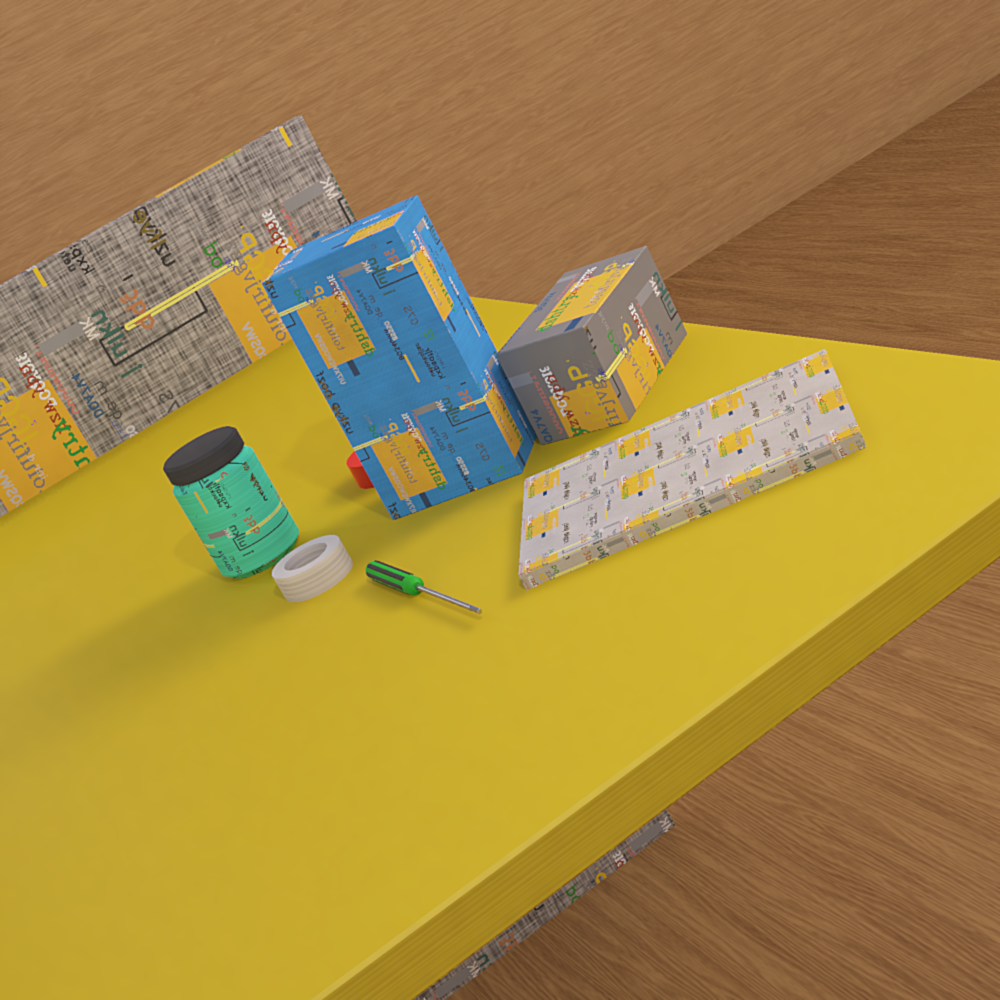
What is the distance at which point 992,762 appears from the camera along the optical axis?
1933mm

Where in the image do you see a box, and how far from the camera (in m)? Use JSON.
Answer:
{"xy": [402, 359], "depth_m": 1.126}

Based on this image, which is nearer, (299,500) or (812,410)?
(812,410)

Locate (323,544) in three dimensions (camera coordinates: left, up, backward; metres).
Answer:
(0.118, -0.030, -1.152)

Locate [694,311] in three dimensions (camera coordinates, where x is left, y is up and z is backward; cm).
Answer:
(-42.9, 41.6, -381.5)

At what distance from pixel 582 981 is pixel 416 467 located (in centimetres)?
96.1

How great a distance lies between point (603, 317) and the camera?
1.141m

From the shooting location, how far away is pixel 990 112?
409.7cm

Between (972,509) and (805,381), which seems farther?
(805,381)

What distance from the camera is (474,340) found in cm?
114.8

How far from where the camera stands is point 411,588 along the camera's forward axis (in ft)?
3.419

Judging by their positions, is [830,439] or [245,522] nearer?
[830,439]

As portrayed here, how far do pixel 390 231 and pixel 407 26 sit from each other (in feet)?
9.335

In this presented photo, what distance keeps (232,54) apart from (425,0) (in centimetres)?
45.0

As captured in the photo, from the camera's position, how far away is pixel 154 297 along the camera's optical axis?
1752 mm

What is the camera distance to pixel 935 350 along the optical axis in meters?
3.014

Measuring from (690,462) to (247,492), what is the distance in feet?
1.129

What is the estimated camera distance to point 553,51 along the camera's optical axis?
392.2cm
